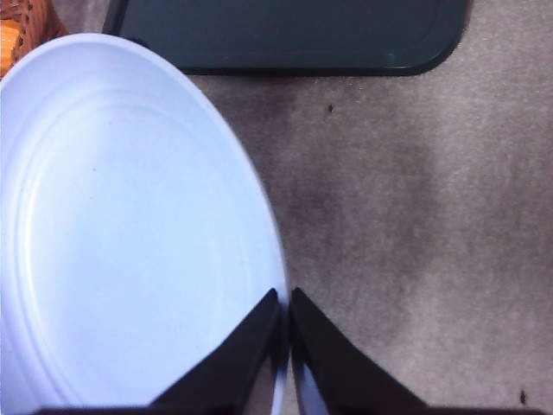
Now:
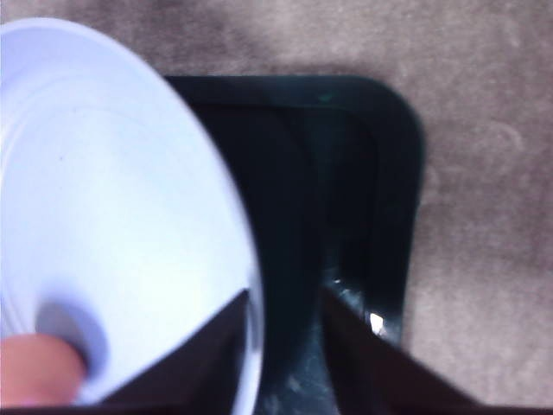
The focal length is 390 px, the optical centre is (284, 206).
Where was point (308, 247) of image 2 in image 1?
out of view
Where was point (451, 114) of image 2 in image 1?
out of view
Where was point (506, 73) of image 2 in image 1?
out of view
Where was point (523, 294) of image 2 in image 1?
out of view
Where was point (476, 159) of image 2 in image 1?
out of view
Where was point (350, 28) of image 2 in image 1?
out of view
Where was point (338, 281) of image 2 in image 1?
out of view
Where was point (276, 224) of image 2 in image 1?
out of view
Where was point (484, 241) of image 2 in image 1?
out of view
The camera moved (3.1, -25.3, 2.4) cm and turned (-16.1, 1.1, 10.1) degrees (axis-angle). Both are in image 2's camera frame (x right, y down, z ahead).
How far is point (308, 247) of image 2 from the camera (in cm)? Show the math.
In image 1: out of view, so can't triangulate
Depth by eye ≈ 13.7 cm
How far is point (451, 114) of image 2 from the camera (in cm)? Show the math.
In image 1: out of view, so can't triangulate
Depth by eye ≈ 11.6 cm
